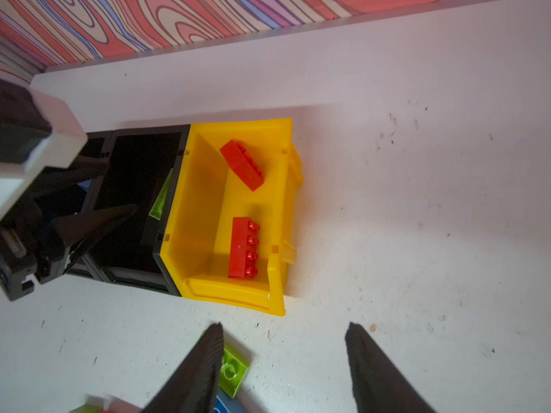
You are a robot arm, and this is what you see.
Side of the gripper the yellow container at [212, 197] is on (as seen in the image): left
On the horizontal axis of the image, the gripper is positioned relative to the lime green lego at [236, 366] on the right.
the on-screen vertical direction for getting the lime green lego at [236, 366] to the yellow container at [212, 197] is up
